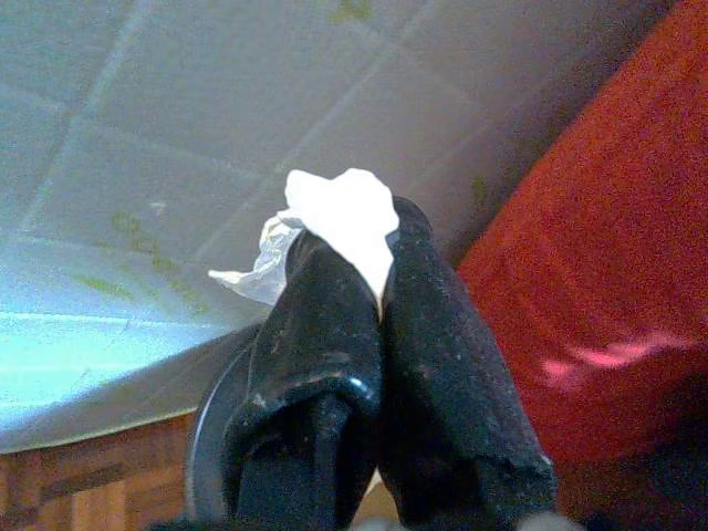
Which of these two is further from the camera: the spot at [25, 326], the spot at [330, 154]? I think the spot at [25, 326].
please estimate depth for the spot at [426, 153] About 31.3 centimeters.
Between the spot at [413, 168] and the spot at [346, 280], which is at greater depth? The spot at [413, 168] is the more distant one.
